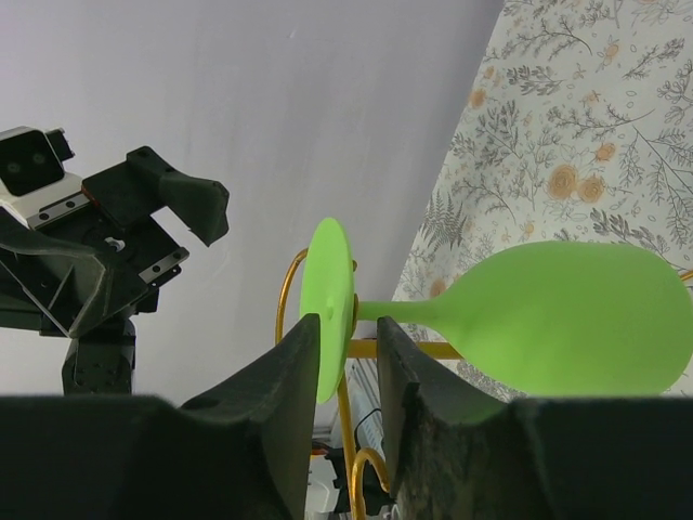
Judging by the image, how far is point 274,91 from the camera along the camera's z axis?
2.042 ft

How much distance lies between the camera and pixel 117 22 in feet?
1.734

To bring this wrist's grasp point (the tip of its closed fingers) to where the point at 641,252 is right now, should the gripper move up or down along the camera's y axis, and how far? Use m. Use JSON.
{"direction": "up", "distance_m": 0.024}

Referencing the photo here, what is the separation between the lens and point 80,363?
0.382m

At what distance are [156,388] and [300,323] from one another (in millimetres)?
832

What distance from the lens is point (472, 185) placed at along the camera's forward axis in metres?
0.627

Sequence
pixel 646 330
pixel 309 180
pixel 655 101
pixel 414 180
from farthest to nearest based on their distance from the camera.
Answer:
pixel 414 180
pixel 309 180
pixel 655 101
pixel 646 330

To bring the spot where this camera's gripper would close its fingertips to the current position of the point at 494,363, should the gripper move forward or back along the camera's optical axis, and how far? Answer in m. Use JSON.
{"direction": "forward", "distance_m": 0.039}

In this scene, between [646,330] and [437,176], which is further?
[437,176]

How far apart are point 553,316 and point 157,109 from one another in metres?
0.596

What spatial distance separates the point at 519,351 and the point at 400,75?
0.585 m

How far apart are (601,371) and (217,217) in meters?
0.258

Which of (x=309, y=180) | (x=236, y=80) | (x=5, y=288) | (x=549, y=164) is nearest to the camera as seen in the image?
(x=5, y=288)

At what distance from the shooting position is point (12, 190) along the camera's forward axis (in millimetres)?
306

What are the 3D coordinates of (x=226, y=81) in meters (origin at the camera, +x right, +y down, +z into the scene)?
(-0.175, -0.260, 0.598)

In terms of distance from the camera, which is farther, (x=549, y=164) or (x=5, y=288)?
(x=549, y=164)

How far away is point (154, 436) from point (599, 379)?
200 millimetres

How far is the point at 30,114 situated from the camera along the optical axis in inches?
21.67

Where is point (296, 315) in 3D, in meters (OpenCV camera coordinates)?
(-0.107, 0.100, 0.837)

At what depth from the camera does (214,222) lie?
318mm

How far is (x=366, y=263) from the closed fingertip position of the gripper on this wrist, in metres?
0.677

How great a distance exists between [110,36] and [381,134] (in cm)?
40.2

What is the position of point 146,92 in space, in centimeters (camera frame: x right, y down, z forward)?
(-27.9, -23.6, 57.6)

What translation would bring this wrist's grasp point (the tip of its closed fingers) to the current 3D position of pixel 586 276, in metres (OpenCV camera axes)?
(0.106, -0.013, 0.038)

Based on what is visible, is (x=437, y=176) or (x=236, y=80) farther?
(x=437, y=176)

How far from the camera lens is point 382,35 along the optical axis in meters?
0.625

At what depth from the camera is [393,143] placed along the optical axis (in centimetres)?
71.6
